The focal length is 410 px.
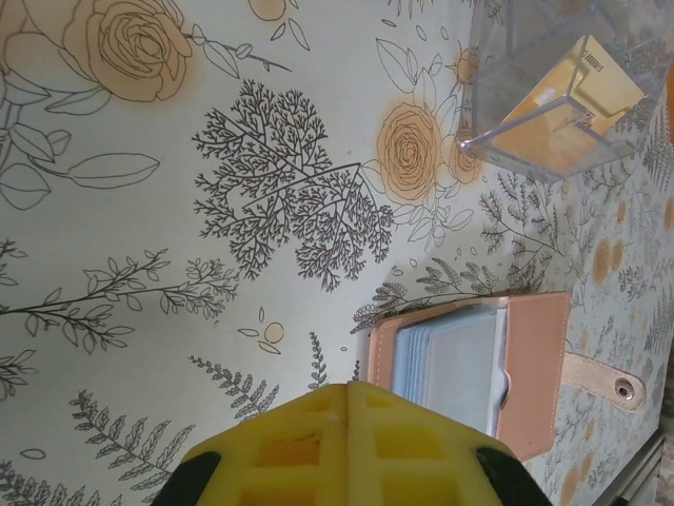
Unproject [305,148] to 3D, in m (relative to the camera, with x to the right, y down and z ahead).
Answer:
(-0.011, -0.035, 0.136)

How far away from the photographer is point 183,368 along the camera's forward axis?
118 mm

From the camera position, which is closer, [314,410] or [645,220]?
[314,410]

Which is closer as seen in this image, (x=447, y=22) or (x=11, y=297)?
(x=11, y=297)

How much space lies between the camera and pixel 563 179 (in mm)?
272

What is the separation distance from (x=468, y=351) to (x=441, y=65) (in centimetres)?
12.8

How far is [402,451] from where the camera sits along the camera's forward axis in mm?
73

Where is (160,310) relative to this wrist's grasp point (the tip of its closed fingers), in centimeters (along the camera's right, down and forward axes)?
(-5.1, -1.9, 1.8)

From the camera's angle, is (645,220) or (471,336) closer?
(471,336)

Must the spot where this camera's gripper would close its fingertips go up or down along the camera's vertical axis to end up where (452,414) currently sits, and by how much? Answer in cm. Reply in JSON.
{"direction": "down", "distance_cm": 4.0}

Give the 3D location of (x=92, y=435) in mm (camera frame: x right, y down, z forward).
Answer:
(-64, 47, 104)

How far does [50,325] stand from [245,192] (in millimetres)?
60

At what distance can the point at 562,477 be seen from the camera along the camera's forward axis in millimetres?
347

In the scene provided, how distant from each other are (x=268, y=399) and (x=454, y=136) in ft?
0.45

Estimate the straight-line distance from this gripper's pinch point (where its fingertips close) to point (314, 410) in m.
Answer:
0.02

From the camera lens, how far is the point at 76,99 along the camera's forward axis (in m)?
0.09

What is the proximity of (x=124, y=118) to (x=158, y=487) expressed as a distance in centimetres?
10.2

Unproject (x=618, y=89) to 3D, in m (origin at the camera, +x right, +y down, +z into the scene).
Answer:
(0.140, -0.083, 0.205)

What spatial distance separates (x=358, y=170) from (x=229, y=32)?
0.06 m

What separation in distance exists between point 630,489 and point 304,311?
0.61m

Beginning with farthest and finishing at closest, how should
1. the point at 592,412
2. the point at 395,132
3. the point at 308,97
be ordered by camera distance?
the point at 592,412 > the point at 395,132 > the point at 308,97

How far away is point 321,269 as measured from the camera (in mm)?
146

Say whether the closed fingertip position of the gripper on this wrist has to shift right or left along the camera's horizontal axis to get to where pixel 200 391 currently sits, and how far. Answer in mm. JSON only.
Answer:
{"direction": "left", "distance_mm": 44}

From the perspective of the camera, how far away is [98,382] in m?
0.10

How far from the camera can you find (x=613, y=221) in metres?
0.35

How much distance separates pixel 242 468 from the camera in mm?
60

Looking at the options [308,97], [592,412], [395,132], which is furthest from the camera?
[592,412]
